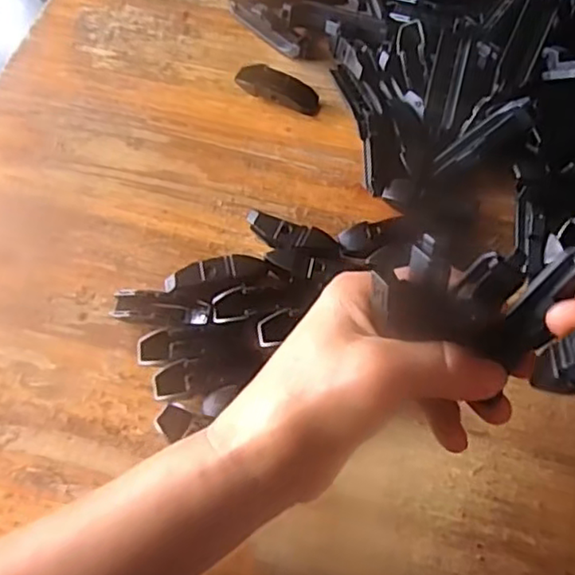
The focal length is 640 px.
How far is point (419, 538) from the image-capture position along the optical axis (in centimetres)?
29.5

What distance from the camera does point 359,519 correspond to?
301 mm

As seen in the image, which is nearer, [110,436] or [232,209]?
[110,436]

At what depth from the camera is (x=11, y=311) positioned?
35.7 centimetres

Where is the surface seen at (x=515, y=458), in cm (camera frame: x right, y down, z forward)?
(11.0, 8.1, 30.6)

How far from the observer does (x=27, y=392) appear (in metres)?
0.340

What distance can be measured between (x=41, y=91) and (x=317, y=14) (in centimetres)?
18.4

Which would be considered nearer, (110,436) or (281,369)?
(281,369)

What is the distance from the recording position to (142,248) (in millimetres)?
364

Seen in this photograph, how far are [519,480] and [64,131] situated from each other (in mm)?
325

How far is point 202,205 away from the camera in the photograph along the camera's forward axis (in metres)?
0.370

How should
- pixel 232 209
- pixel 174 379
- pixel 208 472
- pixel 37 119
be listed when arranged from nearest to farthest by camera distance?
pixel 208 472
pixel 174 379
pixel 232 209
pixel 37 119

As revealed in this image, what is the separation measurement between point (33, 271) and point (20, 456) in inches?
3.86

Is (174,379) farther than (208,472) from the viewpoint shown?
Yes

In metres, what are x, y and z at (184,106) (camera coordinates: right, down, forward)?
(-0.064, -0.115, 0.398)

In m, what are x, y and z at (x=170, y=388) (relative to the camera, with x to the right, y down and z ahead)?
(-0.056, 0.048, 0.323)

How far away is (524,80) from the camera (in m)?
0.335

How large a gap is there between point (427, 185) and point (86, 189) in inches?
7.84

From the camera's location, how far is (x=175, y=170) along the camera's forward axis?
0.381 m

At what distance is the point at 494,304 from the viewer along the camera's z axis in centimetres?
22.8

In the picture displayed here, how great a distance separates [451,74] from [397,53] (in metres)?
0.038

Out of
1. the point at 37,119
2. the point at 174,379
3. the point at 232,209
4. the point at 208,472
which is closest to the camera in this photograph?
the point at 208,472
